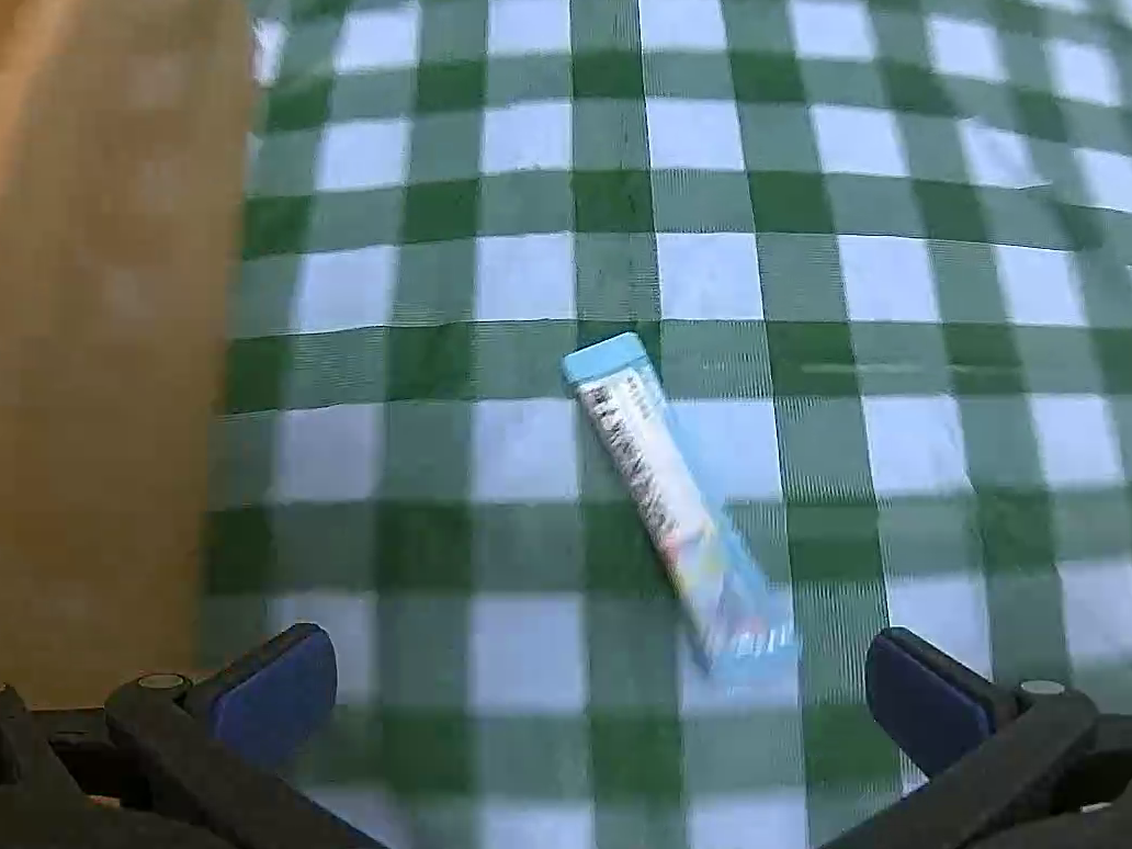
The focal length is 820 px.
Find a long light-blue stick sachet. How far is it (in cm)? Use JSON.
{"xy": [740, 622], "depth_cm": 21.0}
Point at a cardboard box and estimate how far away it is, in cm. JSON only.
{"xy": [3, 82], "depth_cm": 12.6}
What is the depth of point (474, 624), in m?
0.218
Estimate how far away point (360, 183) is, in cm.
26.6
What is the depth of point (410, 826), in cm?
19.7
